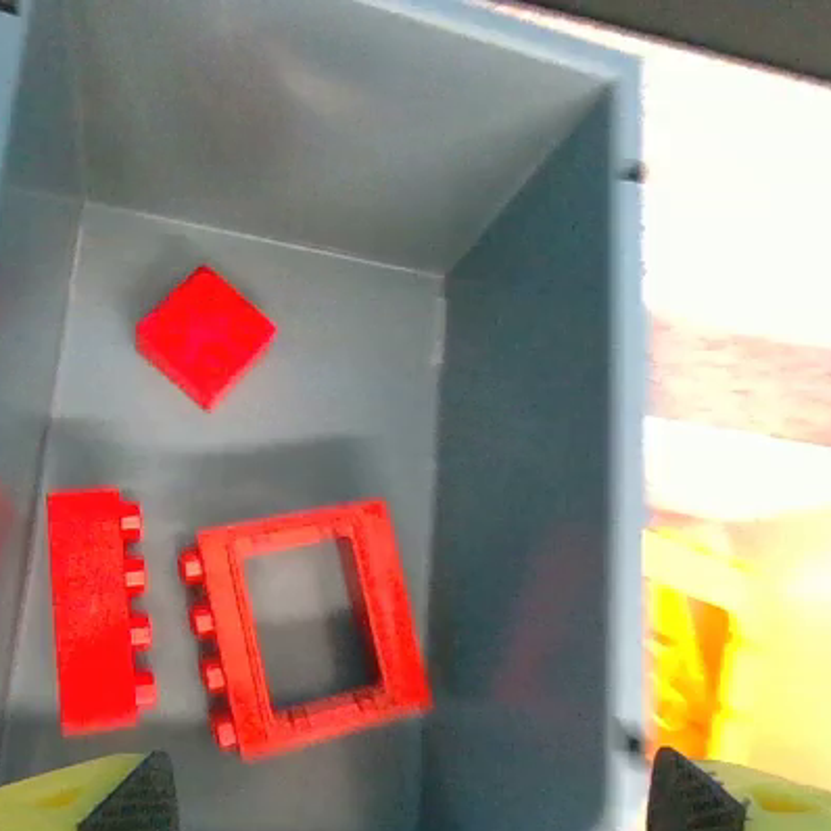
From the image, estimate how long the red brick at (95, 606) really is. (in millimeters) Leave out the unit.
64
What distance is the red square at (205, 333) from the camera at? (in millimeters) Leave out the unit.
258
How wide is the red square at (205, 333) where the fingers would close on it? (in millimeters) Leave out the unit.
36
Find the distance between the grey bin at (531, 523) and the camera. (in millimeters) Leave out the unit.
217
